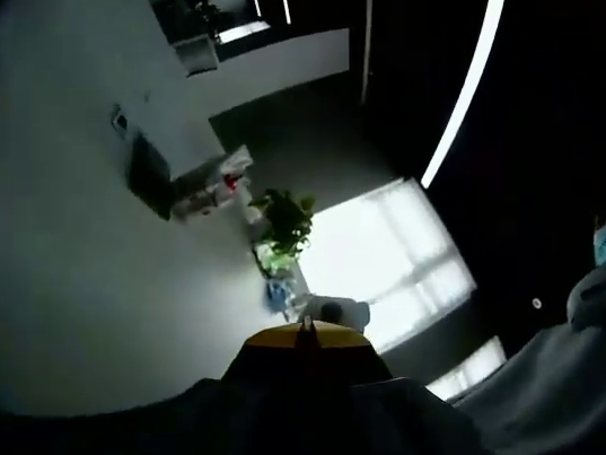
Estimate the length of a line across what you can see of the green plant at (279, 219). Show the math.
Real span: about 36.3 cm
Edge pixels: (274, 253), (284, 191)
Span in the image = sqrt((284 - 274)^2 + (253 - 191)^2) = 63 px
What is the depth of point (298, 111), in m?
3.543
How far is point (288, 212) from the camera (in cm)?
122.9
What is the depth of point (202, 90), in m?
2.424
